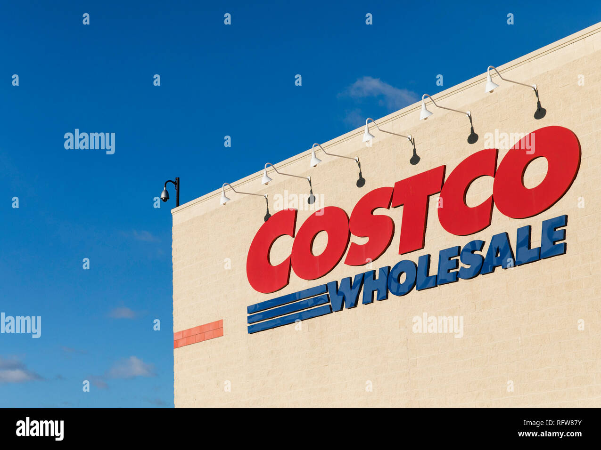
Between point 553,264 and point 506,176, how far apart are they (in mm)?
2789

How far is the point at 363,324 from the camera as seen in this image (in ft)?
75.5

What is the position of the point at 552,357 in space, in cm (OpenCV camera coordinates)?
(617, 326, 1847)

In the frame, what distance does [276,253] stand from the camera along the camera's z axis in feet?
86.6

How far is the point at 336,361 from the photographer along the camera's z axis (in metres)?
23.5

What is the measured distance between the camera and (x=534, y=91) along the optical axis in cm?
2001

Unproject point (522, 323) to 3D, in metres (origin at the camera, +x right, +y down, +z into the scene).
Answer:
(5.64, 2.50, 19.17)

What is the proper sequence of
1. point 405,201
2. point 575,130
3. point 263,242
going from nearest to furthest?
point 575,130
point 405,201
point 263,242

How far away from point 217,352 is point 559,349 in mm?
13205

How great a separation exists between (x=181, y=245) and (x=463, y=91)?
13.5 metres

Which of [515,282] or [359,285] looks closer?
[515,282]

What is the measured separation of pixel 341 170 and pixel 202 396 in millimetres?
9962

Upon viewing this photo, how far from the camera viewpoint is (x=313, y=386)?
24.1 metres

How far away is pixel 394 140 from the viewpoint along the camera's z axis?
76.6 feet

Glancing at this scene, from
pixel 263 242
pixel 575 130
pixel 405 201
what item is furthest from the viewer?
pixel 263 242

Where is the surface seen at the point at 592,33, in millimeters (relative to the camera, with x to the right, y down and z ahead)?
(7368, -4831, 19001)

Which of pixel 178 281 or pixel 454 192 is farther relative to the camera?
pixel 178 281

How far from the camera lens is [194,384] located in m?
28.2

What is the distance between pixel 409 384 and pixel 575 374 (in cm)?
497

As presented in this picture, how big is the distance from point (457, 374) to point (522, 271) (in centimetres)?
332

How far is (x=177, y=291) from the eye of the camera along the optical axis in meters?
29.8

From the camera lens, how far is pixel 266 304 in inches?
1030

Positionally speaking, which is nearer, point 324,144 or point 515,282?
point 515,282
